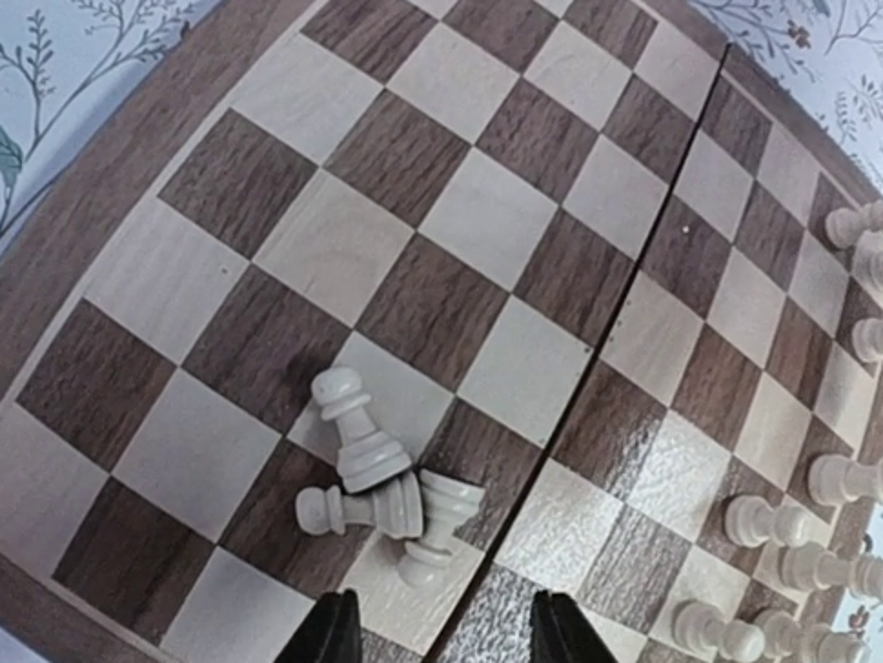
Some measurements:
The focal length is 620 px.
Q1. Quick one: fingertip distance to the pawn at (452, 499), in cm? Tell me briefly.
A1. Close to 4.2 cm.

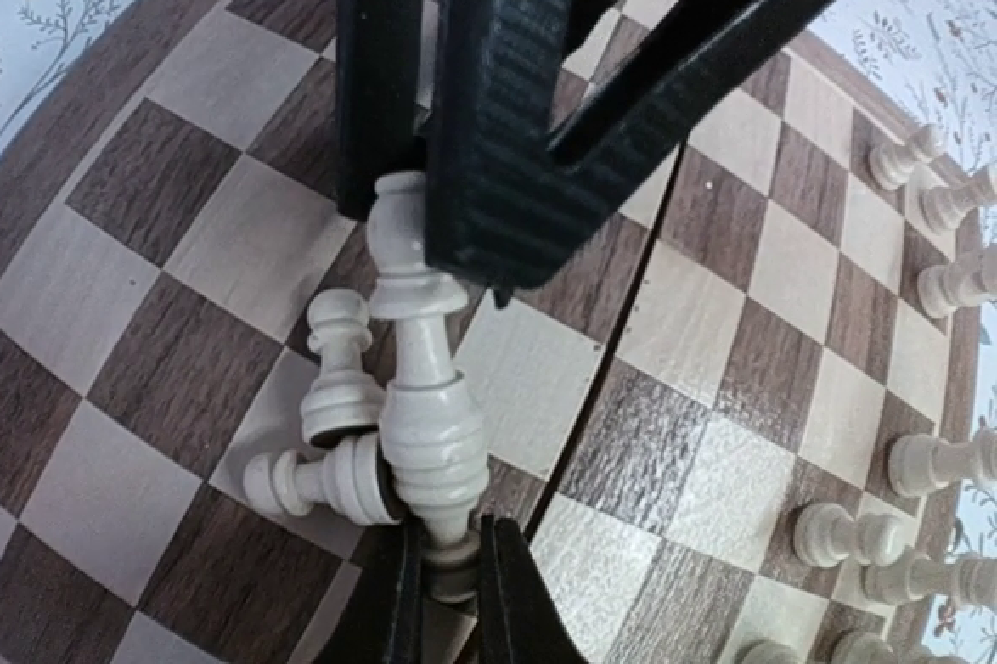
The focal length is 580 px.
Q2. Quick one: fingertip distance to the pawn at (829, 535), in cm? Tell me briefly.
A2. Close to 8.9 cm.

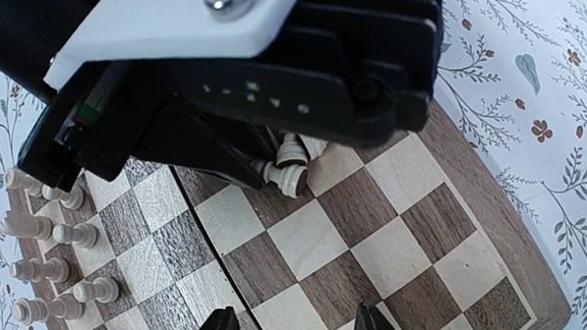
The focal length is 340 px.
Q3. Quick one: fingertip distance to the pawn at (103, 291), in cm? Tell me briefly.
A3. Close to 12.5 cm.

